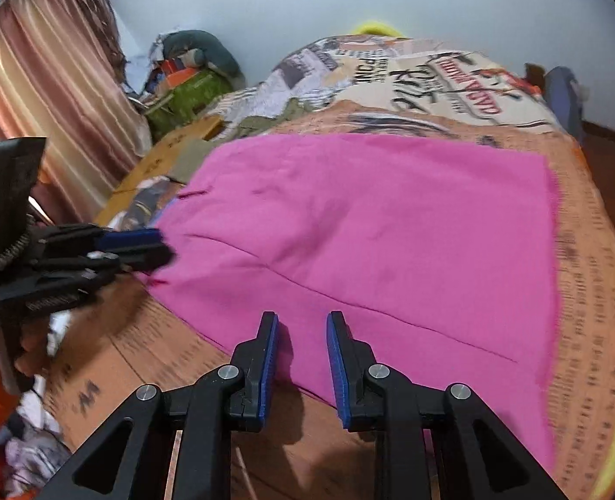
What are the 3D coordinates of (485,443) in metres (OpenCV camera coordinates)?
(0.050, 0.052, 0.046)

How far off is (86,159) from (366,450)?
187.9 cm

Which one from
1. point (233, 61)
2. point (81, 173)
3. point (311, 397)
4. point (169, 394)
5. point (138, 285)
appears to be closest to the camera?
point (169, 394)

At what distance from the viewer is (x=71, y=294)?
102mm

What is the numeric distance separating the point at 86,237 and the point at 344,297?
20.0 centimetres

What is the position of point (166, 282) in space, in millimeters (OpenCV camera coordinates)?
(-94, 21, 160)

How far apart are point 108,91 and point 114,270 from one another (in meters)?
1.943

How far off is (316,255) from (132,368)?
0.126m

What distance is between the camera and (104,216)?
68.5 cm

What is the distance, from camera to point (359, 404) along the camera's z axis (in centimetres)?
6.8

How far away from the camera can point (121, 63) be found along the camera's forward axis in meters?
1.310

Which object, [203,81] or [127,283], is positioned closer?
[127,283]

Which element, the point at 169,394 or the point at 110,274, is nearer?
the point at 169,394

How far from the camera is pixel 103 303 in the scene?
6.64 inches

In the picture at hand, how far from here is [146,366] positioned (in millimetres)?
114

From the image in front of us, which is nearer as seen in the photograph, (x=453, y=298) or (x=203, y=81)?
(x=453, y=298)

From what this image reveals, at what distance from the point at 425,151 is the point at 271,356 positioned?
0.225 m

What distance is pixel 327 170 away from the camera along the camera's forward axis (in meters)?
0.208

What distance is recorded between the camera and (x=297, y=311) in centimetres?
13.3

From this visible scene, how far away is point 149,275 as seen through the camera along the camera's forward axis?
0.169m

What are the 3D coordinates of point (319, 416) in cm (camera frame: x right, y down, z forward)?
(0.5, 6.8, 9.4)

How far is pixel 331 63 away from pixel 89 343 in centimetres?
69.6

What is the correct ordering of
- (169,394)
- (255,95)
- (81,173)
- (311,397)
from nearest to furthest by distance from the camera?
1. (169,394)
2. (311,397)
3. (255,95)
4. (81,173)
